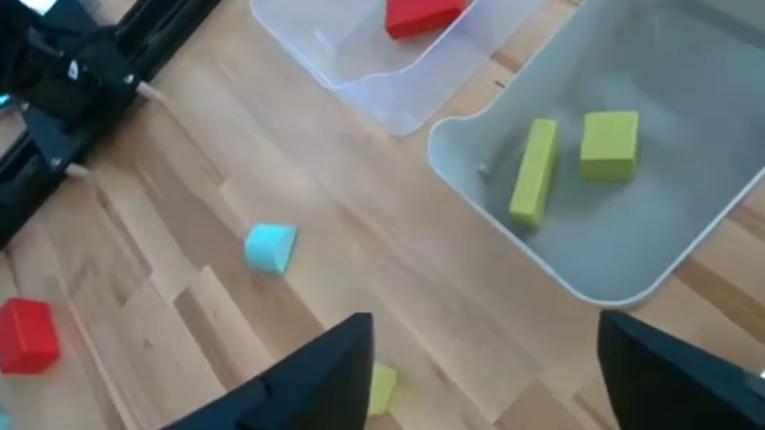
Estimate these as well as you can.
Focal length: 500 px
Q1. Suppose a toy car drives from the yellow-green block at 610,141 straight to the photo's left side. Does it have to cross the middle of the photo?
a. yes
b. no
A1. a

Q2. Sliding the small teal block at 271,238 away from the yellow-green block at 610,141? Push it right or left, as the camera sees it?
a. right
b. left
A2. b

